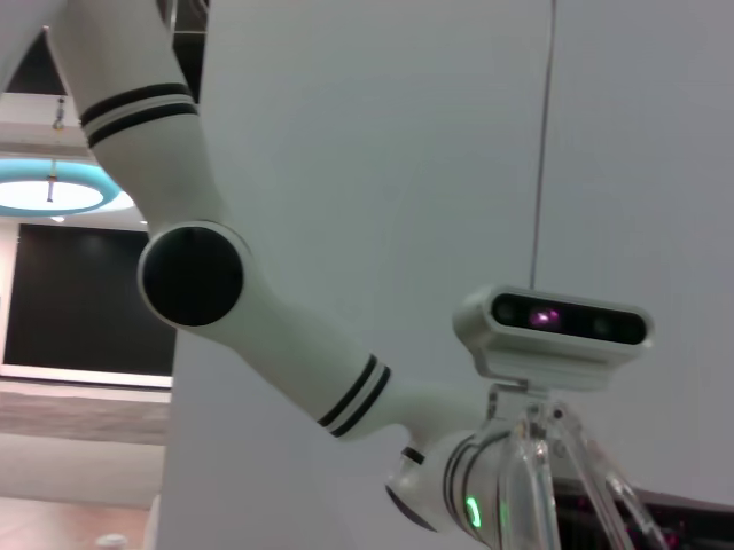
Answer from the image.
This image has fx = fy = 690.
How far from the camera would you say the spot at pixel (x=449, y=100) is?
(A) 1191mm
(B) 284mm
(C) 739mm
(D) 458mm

(C)

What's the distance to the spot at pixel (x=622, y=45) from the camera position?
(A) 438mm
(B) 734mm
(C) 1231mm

(B)

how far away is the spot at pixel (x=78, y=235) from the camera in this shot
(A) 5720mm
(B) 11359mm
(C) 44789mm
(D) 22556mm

(A)

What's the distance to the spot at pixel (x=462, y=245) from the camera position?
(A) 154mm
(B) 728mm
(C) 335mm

(B)

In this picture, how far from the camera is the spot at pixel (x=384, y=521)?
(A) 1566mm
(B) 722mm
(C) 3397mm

(B)

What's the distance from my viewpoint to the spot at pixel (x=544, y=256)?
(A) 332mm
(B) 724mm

(B)

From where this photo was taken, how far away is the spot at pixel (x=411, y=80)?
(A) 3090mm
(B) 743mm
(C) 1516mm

(B)

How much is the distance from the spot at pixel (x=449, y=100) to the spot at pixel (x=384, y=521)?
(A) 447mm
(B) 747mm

(A)

